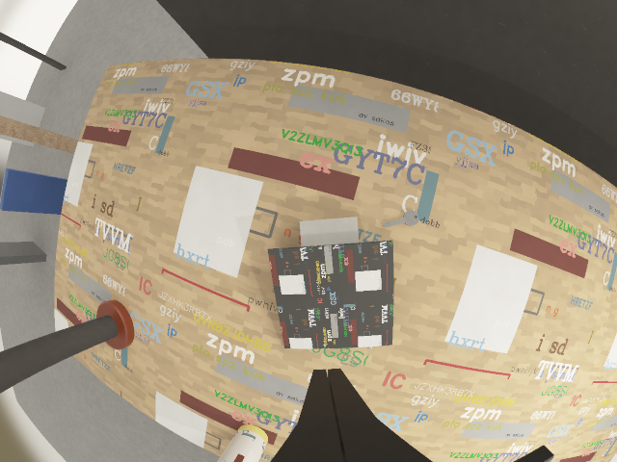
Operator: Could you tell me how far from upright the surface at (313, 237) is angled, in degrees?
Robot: 90
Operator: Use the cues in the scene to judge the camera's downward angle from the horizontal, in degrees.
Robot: 81
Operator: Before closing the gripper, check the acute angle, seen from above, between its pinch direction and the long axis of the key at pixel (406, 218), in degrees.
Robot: 13
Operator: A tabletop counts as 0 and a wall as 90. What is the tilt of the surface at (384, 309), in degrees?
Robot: 14
